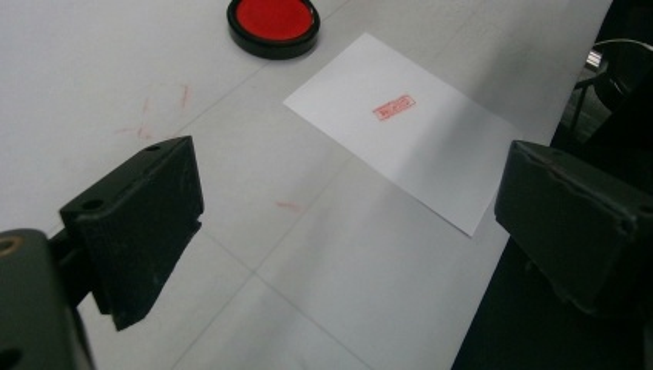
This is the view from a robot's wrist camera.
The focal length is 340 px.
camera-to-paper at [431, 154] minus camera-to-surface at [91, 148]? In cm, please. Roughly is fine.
Roughly 4 centimeters farther from the camera.
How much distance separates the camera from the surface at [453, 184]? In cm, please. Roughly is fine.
Maybe 22 centimeters.
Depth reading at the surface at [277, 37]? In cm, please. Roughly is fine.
Maybe 24 centimeters.
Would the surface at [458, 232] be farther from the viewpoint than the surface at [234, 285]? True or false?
true
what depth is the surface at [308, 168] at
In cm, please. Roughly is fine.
21 centimeters or so.
